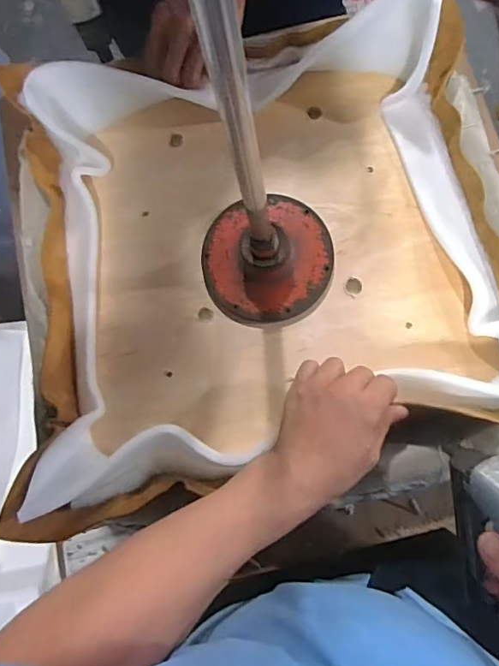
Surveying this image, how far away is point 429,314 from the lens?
543mm

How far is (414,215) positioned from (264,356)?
23.8cm

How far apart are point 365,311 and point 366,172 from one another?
0.549ft

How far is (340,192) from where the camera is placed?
575mm

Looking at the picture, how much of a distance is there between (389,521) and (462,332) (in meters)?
0.223

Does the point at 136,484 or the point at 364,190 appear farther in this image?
the point at 364,190

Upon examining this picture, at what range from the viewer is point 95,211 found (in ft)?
1.965

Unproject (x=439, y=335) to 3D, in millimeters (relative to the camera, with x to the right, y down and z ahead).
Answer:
(212, 2, 543)

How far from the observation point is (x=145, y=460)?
496 mm

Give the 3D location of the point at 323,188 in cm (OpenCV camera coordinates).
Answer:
(8.8, -17.0, 57.6)

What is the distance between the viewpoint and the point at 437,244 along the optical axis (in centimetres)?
55.5

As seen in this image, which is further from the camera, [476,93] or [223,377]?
[476,93]

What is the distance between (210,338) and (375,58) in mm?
374

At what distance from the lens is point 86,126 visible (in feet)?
1.959

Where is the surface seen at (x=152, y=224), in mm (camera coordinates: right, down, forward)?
(-112, -130, 601)

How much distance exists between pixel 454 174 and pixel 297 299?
0.236 meters

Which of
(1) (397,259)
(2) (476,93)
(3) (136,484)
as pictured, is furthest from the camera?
(2) (476,93)

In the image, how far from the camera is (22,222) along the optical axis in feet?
1.967

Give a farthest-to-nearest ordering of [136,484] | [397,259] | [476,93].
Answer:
[476,93], [397,259], [136,484]

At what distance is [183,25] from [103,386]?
39.3 cm

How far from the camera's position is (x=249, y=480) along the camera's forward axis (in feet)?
1.353

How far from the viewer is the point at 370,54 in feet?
1.811
